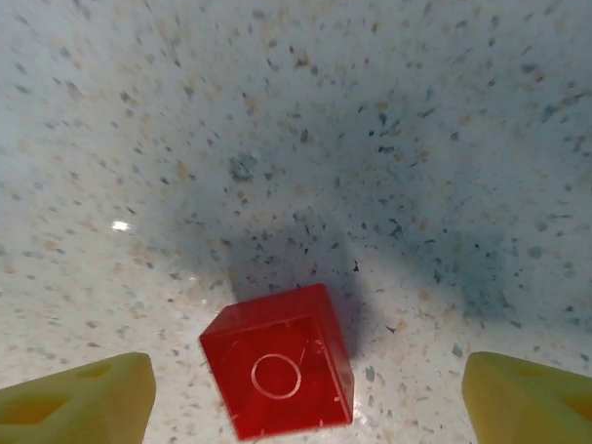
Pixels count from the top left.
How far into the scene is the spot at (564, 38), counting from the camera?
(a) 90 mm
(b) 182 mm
(a) 90 mm
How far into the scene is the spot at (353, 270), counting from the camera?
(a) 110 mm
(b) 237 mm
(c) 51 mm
(a) 110 mm
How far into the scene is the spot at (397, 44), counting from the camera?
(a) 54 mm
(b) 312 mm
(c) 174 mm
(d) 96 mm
(d) 96 mm
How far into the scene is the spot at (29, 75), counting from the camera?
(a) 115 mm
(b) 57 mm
(a) 115 mm
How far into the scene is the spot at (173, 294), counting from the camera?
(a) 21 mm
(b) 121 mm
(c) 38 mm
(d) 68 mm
(b) 121 mm
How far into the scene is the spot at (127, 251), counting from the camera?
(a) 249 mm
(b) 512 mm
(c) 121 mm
(c) 121 mm
